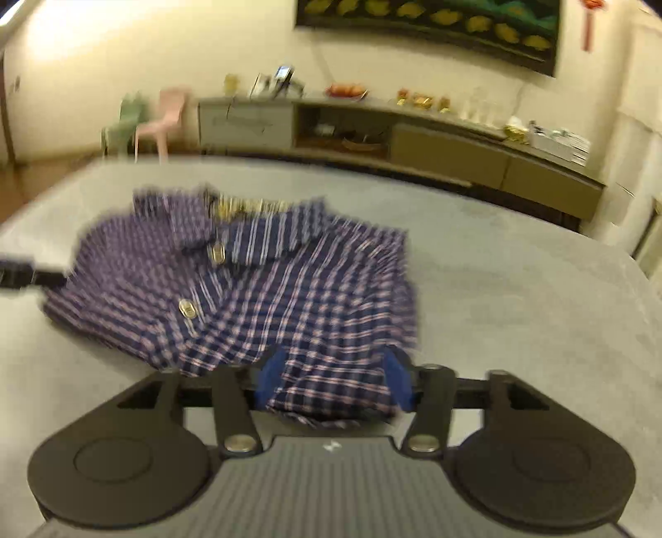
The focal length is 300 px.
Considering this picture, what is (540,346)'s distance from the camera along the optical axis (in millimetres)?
241

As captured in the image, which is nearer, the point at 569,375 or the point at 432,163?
the point at 569,375

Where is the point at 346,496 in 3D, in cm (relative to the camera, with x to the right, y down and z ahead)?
(0.3, 3.8, 4.6)

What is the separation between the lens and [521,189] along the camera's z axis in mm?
1236

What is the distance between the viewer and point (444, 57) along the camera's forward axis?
1246 mm

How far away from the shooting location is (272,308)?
8.86 inches

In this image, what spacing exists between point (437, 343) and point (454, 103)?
1.644 m

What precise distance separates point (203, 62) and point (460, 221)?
2175mm

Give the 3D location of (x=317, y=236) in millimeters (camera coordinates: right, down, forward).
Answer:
(-11, -42, 284)

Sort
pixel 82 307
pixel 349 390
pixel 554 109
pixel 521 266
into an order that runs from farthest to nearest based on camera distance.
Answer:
pixel 554 109 → pixel 521 266 → pixel 82 307 → pixel 349 390

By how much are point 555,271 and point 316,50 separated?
1.767m

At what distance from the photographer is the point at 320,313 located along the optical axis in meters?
0.222

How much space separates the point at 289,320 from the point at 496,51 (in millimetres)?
1704

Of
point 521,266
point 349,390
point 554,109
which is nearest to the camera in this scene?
point 349,390

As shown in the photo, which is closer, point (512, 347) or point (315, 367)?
point (315, 367)

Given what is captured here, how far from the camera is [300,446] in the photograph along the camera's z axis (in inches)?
2.30

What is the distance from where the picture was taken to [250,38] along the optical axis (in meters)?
1.469

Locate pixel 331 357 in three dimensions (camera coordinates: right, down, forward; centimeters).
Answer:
(0.2, 4.7, 19.7)

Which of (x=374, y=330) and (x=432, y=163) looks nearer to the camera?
(x=374, y=330)

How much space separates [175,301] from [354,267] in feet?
0.494

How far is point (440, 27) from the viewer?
1090 mm

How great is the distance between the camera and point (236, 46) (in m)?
1.522

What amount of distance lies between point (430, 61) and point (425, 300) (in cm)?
162.5
